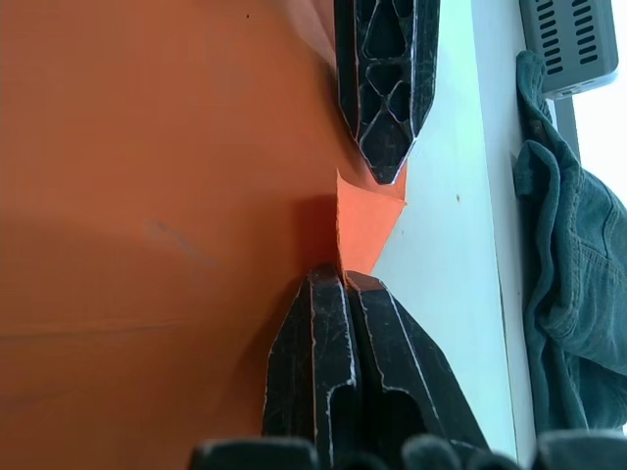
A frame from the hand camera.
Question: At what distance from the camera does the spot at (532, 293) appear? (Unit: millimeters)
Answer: 281 millimeters.

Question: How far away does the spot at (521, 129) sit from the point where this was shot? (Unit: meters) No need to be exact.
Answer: 0.36 meters.

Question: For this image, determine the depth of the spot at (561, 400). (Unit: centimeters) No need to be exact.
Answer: 27 centimeters.

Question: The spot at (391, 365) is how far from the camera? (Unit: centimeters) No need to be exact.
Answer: 6 centimeters.

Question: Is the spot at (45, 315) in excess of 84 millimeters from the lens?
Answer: No.

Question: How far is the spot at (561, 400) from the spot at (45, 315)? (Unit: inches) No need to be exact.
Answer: 13 inches.

